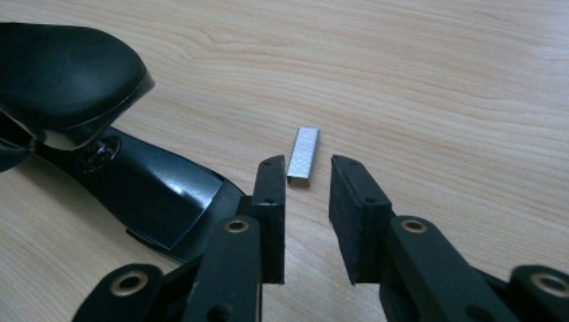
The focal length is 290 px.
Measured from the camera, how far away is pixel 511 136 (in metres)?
0.163

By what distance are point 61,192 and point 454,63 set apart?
27.4 centimetres

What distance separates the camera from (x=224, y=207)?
146mm

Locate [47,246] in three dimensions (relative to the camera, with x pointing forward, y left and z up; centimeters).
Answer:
(16.2, 13.2, -4.8)

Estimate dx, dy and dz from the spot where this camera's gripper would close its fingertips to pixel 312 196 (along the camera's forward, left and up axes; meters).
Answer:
(0.046, -0.006, -0.013)

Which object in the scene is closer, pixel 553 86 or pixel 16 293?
pixel 16 293

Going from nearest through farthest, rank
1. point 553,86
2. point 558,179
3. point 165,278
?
point 165,278 < point 558,179 < point 553,86

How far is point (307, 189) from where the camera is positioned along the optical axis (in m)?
0.161

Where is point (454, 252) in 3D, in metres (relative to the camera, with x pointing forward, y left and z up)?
(0.060, -0.035, -0.019)

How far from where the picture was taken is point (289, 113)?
0.195 m

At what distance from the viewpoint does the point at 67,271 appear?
0.498 feet

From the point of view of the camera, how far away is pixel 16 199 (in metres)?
0.185

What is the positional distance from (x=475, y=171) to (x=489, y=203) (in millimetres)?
19

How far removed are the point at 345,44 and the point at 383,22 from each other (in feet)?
0.140

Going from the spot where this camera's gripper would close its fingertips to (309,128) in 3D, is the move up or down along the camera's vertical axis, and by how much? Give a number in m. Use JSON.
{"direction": "up", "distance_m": 0.026}

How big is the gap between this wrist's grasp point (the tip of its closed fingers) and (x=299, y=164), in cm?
4.7

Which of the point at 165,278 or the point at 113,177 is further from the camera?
the point at 113,177

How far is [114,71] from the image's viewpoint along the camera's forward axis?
0.244 feet

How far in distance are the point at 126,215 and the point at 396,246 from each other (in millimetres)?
138

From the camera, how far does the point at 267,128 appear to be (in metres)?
0.190

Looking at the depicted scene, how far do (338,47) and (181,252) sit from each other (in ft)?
0.610

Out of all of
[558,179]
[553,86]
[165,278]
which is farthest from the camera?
[553,86]

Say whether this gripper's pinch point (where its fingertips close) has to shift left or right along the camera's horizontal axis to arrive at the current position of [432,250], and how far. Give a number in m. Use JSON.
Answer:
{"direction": "right", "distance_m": 0.022}

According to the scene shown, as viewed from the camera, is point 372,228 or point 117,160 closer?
point 372,228

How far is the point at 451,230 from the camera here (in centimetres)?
13.8

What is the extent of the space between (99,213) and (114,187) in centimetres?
2.2

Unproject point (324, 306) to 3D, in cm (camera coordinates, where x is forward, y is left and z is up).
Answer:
(12.6, -1.7, -6.3)
